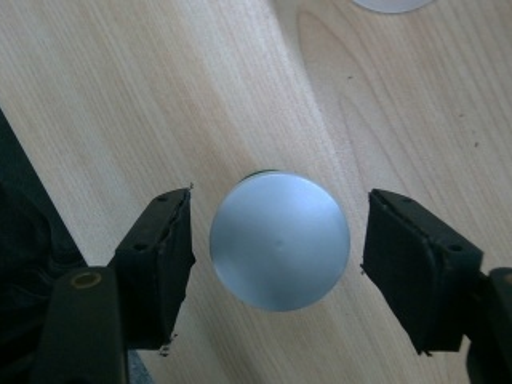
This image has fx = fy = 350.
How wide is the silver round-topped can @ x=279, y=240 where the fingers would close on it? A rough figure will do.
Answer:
Probably around 4 cm.
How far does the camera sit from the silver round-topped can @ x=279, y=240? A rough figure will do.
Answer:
Depth: 10 cm.
